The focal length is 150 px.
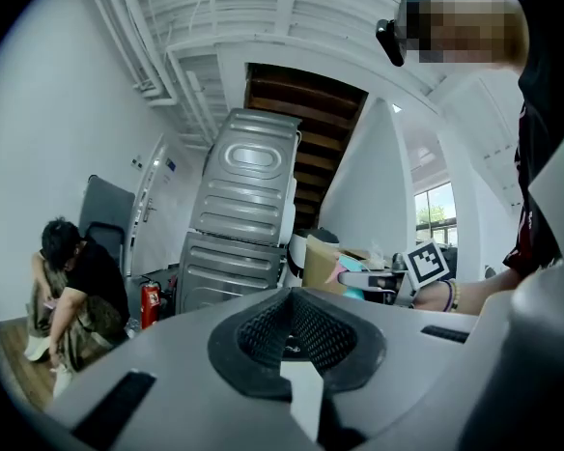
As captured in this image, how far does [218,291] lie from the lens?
66.1cm

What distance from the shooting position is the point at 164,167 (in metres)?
1.77

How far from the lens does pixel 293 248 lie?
1457 millimetres

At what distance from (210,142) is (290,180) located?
212.7 cm

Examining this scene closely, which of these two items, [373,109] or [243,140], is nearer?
[243,140]

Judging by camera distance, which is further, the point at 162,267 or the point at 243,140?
the point at 162,267

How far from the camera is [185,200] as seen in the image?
2.54 m

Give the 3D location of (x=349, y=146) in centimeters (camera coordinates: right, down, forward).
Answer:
(93.1, -109.9, 174.9)

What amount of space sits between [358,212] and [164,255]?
303.5 centimetres

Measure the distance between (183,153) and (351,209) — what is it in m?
2.79

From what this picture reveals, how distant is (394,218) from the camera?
90.0cm

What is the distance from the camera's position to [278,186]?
76.0cm

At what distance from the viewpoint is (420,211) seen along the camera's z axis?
9.785 ft

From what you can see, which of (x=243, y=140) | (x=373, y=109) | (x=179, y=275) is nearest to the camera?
(x=179, y=275)

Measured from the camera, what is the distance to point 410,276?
0.18 metres

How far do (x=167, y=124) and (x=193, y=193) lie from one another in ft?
4.75

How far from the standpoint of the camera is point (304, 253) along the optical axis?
1.34 metres

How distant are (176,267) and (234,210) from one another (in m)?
2.68

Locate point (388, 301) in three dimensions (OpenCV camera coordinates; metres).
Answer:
(0.191, 0.141, 0.212)

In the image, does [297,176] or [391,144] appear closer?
[391,144]

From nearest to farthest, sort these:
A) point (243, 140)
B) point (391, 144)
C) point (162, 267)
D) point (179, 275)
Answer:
point (179, 275) → point (243, 140) → point (391, 144) → point (162, 267)

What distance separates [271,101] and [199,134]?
137.5cm

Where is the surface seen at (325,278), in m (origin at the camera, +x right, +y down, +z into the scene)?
(0.187, 0.230, 0.594)
